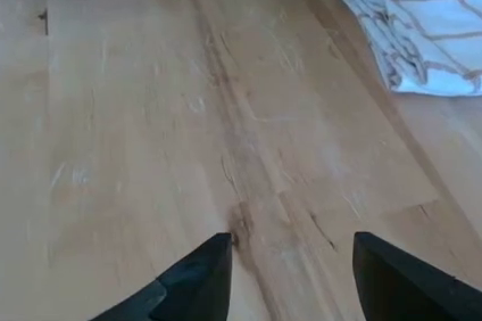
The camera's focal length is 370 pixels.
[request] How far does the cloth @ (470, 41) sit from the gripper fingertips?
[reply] Around 11.2 in to the cloth @ (470, 41).
